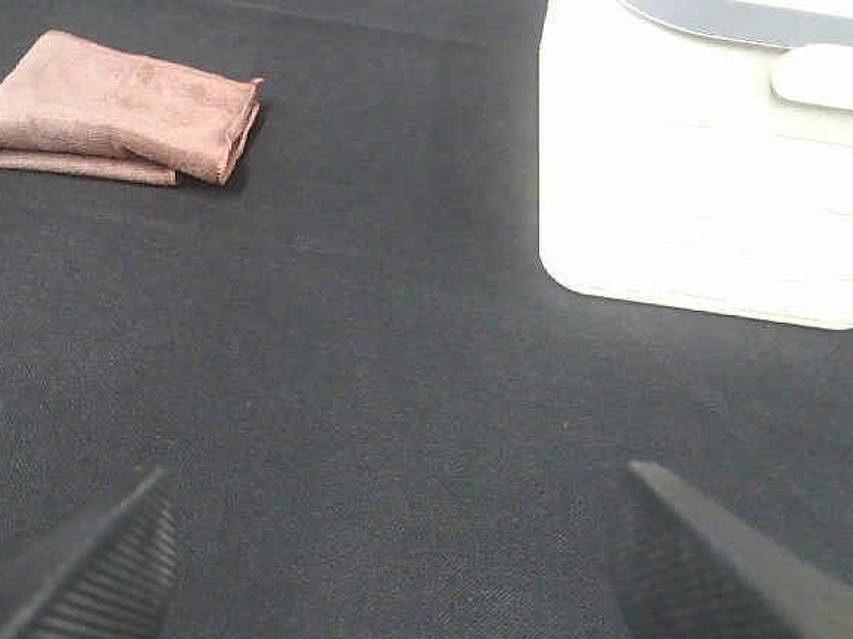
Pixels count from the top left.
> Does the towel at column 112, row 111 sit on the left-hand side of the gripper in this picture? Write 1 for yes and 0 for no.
1
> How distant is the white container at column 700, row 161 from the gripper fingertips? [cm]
28.3 centimeters.
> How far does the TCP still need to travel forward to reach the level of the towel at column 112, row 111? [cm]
35.3 centimeters.
